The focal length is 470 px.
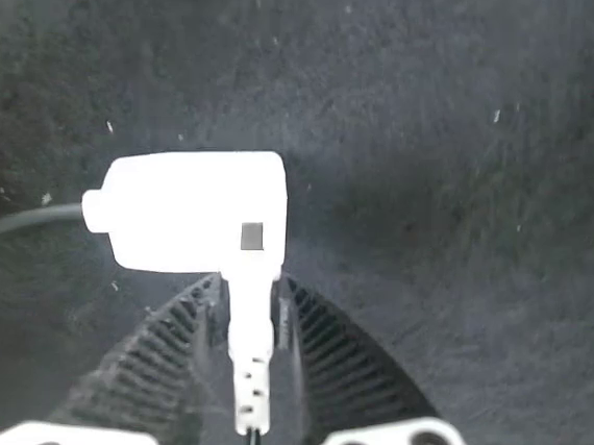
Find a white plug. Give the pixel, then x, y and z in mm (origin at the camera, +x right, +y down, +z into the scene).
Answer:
[194, 212], at (-27, -3, 125)

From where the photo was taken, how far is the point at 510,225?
0.471 ft

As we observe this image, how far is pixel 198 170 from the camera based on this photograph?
0.413 feet

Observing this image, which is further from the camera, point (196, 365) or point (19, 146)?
point (19, 146)

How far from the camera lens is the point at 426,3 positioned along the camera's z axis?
108 mm

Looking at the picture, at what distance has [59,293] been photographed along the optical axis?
16.0 centimetres

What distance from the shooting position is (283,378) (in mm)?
182

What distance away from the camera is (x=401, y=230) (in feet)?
0.474

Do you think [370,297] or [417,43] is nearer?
[417,43]

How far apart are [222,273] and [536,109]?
3.57 inches

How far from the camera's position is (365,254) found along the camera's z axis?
0.492 feet

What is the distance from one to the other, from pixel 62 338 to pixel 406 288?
4.95 inches

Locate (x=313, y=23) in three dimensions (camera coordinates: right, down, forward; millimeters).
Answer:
(4, -46, 110)

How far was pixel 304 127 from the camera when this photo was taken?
0.125 metres

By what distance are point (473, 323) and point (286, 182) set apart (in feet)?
0.278

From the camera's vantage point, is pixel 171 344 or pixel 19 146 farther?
pixel 19 146

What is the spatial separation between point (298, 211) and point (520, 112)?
64 millimetres

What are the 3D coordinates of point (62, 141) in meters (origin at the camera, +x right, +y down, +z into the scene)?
(-0.064, -0.022, 0.127)
